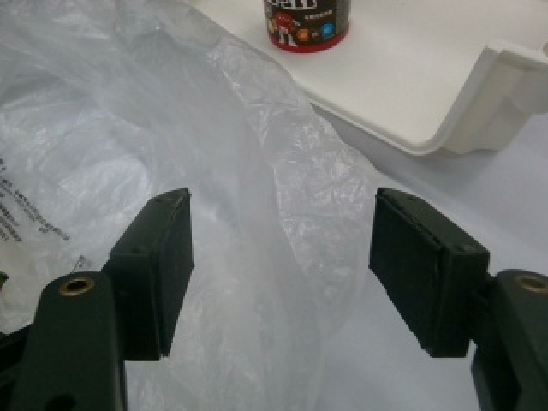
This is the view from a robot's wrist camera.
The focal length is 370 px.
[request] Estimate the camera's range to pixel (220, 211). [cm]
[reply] 22.4cm
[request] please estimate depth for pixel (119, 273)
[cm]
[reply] 7.1cm
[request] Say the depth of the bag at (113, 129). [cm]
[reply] 26.2cm
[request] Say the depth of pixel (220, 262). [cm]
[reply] 20.5cm
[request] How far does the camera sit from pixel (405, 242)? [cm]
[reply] 8.8cm
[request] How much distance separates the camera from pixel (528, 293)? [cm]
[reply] 6.6cm
